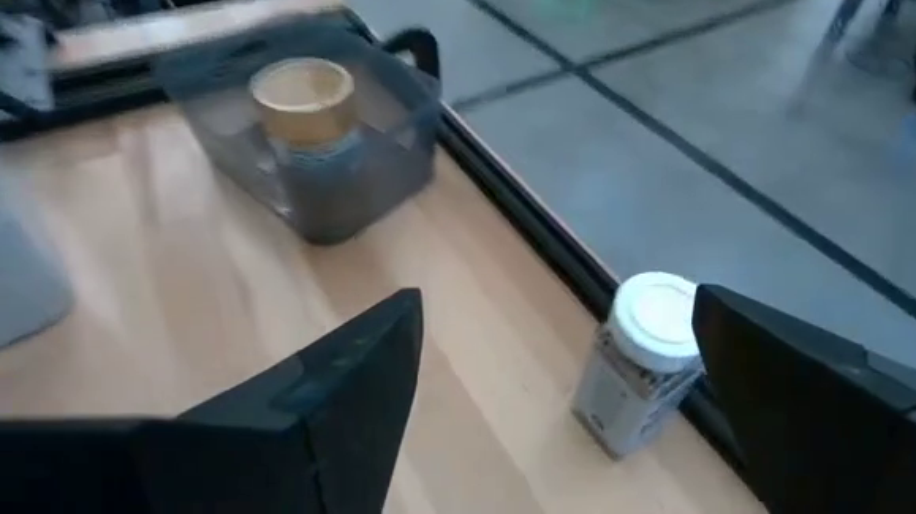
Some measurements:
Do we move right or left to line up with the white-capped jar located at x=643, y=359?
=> It's right for the white-capped jar located at x=643, y=359.
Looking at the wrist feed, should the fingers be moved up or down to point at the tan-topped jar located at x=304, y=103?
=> The answer is up.
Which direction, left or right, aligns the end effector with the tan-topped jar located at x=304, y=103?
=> Left!
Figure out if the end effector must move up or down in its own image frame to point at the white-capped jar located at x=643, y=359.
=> The answer is down.
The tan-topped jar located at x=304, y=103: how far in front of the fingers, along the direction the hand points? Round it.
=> 23cm.
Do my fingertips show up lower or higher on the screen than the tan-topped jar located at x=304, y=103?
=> In the camera image, the fingertips appear lower than the tan-topped jar located at x=304, y=103.
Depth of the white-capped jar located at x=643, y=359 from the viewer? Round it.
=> 22cm from the camera.
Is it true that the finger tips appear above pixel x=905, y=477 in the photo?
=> Yes.
